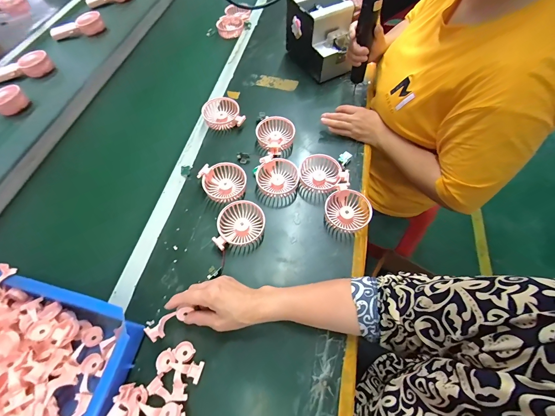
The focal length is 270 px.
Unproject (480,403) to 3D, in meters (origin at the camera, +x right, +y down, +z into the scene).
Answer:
(0.158, 0.152, 0.208)

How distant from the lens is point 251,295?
0.42 meters

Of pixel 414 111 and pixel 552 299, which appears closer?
pixel 552 299

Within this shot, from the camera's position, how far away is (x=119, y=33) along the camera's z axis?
3.152ft

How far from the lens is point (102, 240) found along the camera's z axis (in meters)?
0.69

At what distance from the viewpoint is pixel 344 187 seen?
534 mm

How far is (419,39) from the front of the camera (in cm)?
54.8

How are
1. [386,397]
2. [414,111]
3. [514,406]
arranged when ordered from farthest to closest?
[414,111], [386,397], [514,406]

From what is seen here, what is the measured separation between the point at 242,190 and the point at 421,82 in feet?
1.31

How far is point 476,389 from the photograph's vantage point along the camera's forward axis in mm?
211

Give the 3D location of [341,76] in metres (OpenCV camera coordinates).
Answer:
(0.179, -0.370, 0.753)

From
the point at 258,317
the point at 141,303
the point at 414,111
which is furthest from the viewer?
the point at 414,111

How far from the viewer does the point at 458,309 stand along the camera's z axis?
26.7cm

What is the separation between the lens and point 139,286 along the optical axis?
1.585 feet

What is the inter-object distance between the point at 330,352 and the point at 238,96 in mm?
634

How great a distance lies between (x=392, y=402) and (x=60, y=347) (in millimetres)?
477

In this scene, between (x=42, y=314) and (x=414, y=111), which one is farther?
(x=414, y=111)

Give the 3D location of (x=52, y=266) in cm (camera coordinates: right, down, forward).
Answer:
(-51.9, 13.4, 61.7)

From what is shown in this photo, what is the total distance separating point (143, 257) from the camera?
0.51 meters

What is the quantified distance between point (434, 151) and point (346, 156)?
178 millimetres

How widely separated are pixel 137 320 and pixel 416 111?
63.7cm

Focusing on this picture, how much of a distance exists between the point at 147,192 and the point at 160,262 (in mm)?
320

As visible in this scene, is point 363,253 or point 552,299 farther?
point 363,253
